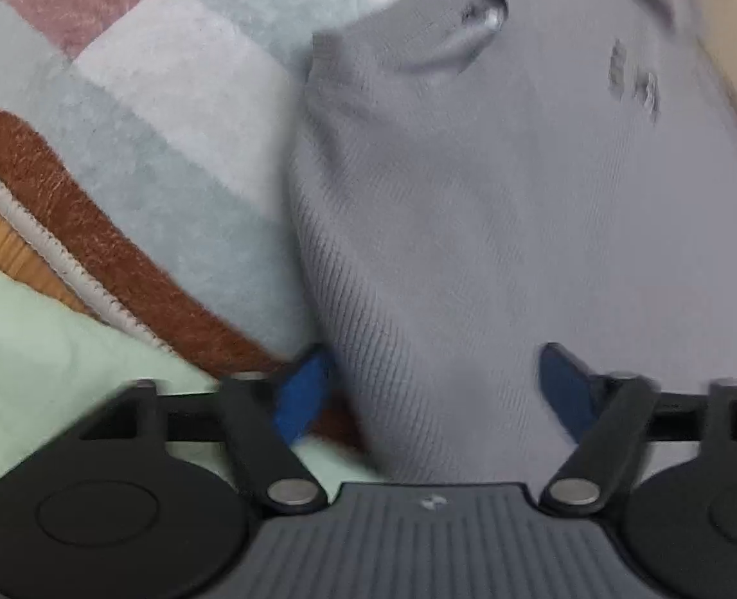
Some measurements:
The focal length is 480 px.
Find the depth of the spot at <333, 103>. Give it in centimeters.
In camera coordinates, the spot at <333, 103> has a depth of 16.7 cm.
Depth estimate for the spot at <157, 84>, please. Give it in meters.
From the lens, the spot at <157, 84> is about 0.148 m away.
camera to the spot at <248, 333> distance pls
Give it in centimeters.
The spot at <248, 333> has a depth from the camera of 15.8 cm.
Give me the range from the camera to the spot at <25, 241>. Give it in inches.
The range from the camera to the spot at <25, 241> is 5.0 in.
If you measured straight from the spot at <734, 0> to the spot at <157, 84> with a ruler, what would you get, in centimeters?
Between the spot at <734, 0> and the spot at <157, 84>, the distance is 54.4 cm.
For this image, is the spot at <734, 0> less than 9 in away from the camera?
no
